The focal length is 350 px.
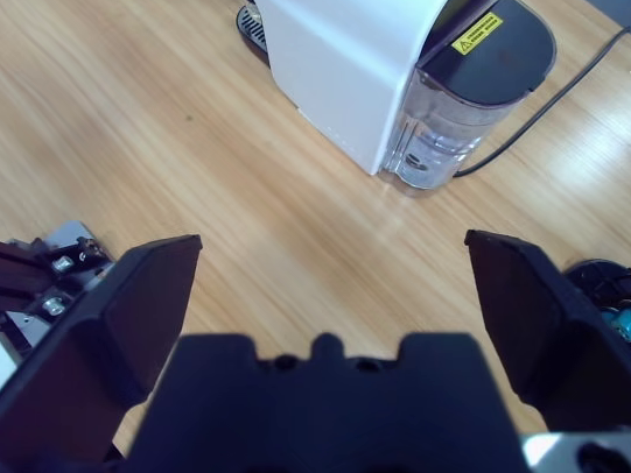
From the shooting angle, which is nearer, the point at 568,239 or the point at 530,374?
the point at 530,374

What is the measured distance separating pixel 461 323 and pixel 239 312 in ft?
0.761

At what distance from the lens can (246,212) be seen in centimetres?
39.3

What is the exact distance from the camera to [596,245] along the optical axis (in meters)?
0.375

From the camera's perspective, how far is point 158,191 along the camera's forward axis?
40.1 centimetres

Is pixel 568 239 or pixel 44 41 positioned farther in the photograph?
pixel 44 41

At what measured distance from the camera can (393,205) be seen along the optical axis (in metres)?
0.392

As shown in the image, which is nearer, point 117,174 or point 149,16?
point 117,174

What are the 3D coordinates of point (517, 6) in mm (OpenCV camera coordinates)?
(150, -171, 257)

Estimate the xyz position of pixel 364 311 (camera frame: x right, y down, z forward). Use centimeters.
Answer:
(5.2, 7.9, 35.8)

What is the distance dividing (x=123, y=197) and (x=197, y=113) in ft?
0.430

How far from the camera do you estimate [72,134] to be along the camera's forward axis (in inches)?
16.70

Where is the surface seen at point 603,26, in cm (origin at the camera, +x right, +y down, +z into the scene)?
(39.6, -29.1, 46.2)

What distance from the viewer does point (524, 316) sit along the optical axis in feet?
0.271

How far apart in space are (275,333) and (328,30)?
0.278m

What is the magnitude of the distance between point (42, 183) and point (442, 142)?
0.432 metres

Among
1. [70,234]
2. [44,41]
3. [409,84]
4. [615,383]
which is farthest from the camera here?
[44,41]

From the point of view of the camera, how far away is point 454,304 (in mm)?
359

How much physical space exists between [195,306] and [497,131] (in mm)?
404

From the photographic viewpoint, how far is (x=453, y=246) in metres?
0.377

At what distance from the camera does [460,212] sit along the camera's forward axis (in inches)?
15.31

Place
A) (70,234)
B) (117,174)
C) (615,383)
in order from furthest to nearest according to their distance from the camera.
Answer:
(117,174), (70,234), (615,383)

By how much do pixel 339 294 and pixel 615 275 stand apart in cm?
29.7
